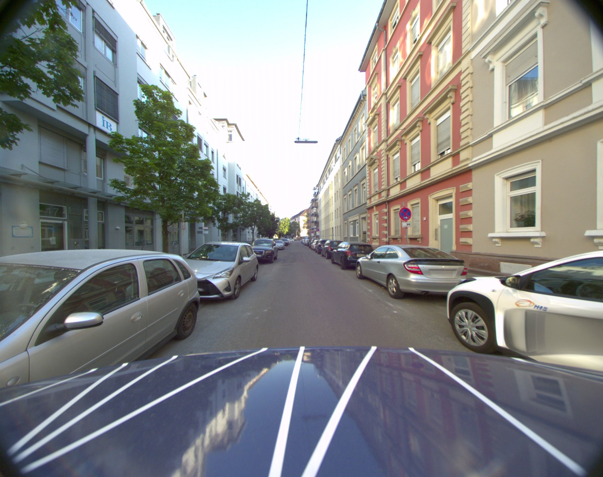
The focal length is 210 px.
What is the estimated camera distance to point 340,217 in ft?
99.6

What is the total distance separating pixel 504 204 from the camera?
692cm

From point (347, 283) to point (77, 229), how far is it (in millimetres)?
14874

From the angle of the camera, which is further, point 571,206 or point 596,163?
point 571,206

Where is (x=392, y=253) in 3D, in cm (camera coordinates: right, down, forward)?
(254, 37, 601)

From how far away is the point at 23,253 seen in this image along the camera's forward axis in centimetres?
771

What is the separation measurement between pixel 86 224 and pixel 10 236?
289 cm

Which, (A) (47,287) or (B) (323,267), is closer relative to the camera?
(A) (47,287)

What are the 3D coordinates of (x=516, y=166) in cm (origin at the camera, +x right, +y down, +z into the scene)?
(655, -228, 650)

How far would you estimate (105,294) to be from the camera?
2.17 meters

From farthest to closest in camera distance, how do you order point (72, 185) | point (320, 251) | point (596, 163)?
point (320, 251) > point (72, 185) > point (596, 163)

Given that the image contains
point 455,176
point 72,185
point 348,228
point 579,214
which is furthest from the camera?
point 348,228

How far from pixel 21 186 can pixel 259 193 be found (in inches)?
2148

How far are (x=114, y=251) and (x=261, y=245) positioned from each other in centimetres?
823

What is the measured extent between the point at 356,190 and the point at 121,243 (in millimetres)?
20731

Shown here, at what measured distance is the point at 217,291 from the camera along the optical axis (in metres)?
5.03

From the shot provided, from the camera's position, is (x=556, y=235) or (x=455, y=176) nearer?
(x=556, y=235)

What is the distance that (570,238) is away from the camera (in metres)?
5.25

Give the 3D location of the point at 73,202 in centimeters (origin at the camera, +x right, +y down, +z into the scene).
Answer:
(-1041, -174, 963)

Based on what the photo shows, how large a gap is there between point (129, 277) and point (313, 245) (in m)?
26.2

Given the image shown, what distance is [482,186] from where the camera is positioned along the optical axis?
762 centimetres

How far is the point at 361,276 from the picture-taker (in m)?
7.84

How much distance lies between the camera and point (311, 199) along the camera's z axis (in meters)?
57.9
